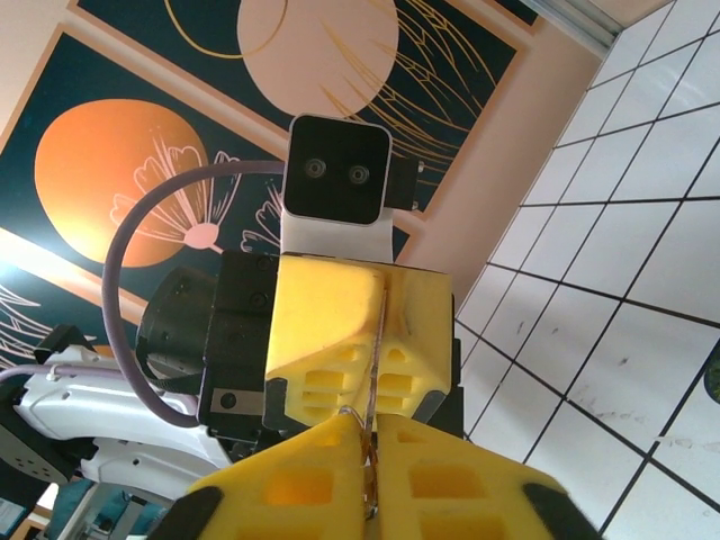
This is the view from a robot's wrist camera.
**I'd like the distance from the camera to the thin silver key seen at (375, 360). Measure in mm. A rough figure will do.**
102 mm

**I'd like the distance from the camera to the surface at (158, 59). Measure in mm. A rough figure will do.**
664 mm

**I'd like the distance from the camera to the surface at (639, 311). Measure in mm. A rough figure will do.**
363 mm

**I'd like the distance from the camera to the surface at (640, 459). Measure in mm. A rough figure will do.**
298 mm

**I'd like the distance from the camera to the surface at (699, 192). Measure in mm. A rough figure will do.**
368 mm

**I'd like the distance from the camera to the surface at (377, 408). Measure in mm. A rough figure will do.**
125 mm

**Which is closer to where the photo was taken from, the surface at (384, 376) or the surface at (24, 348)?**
the surface at (384, 376)

